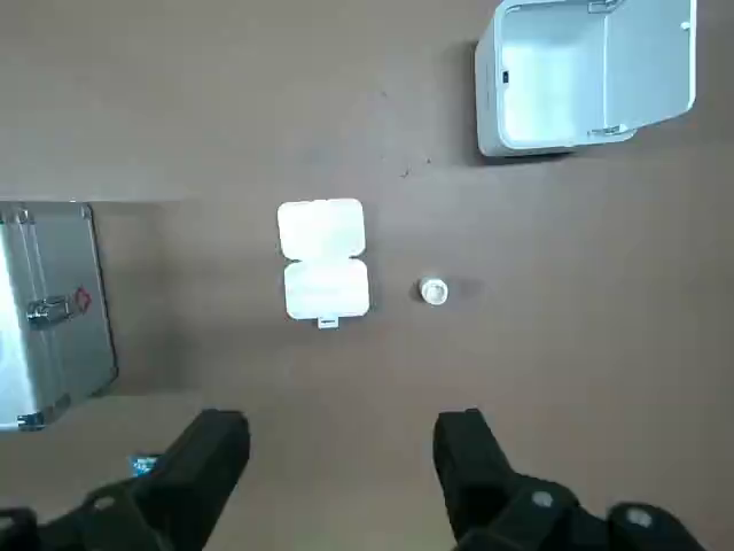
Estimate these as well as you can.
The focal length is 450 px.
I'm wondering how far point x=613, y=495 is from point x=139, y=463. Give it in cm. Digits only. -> 69.3
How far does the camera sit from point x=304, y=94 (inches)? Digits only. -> 22.3
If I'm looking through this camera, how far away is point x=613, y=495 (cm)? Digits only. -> 65.7
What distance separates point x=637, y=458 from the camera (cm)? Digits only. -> 64.8
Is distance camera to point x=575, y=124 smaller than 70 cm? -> Yes
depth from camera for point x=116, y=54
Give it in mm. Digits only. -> 557
